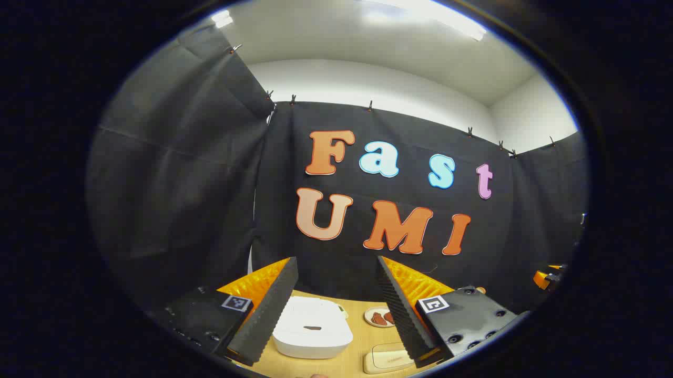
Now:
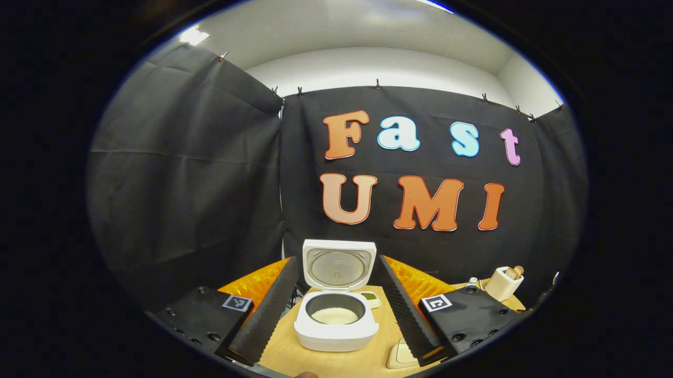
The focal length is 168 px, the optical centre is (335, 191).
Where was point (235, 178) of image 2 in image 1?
[214, 180]
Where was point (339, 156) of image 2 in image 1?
[320, 173]
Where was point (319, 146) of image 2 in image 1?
[302, 159]
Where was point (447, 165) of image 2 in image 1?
[421, 194]
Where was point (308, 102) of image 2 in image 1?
[298, 112]
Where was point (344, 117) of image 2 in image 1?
[331, 134]
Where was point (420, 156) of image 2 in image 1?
[397, 183]
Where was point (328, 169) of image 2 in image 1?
[306, 184]
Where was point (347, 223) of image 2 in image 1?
[319, 238]
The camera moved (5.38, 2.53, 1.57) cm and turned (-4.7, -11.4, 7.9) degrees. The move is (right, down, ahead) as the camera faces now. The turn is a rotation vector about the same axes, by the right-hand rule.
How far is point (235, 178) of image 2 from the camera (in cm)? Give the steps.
In image 1: (214, 180)
Lens distortion: too large to triangulate
Depth by eye: about 70.4 cm
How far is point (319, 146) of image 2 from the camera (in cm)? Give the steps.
In image 1: (302, 159)
Lens distortion: too large to triangulate
Depth by eye: about 98.6 cm
